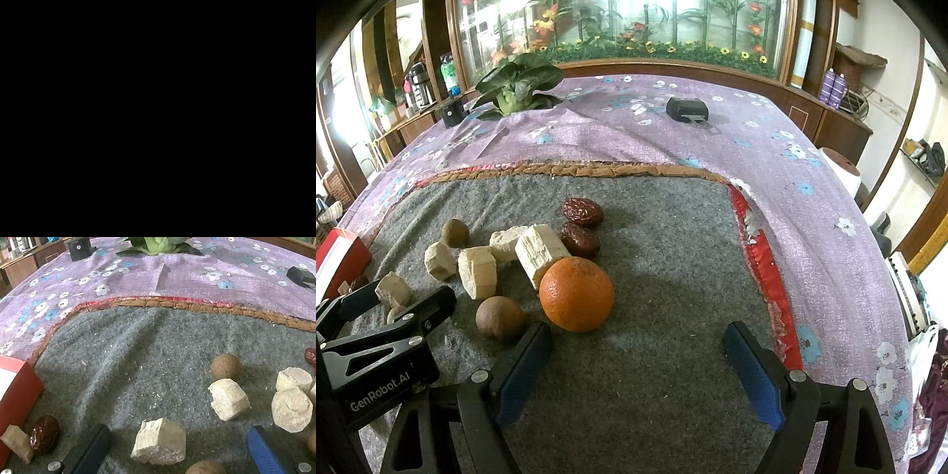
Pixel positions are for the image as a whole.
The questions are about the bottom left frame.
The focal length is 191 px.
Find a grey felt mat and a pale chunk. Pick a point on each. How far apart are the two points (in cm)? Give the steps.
Grey felt mat: at (126, 362), depth ≈ 14.6 cm
Pale chunk: at (159, 441), depth ≈ 8.8 cm
Offset in the image plane ≈ 5.4 cm
Depth offset = 14.6 − 8.8 = 5.8 cm
Straight-line distance = √(offset in the image plane² + depth offset²) = √(5.4² + 5.8²) = 7.9 cm
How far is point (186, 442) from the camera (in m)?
0.113
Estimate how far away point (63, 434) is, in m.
0.109
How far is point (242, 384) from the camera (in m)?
0.139
